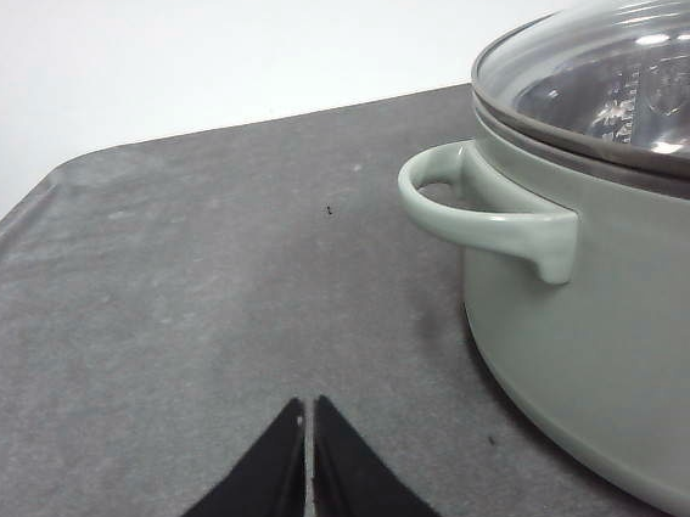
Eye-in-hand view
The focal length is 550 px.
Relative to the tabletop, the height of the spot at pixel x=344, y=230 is 0.0 in.
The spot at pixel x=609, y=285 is 4.2 in above the tabletop.
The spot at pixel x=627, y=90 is 4.3 in above the tabletop.
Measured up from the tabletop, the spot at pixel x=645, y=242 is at 4.9 in.
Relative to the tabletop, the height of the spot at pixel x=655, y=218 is 5.2 in.
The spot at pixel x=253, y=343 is 0.0 in above the tabletop.
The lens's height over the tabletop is 8.4 in.
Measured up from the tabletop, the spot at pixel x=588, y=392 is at 2.5 in.
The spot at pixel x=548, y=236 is 4.7 in above the tabletop.
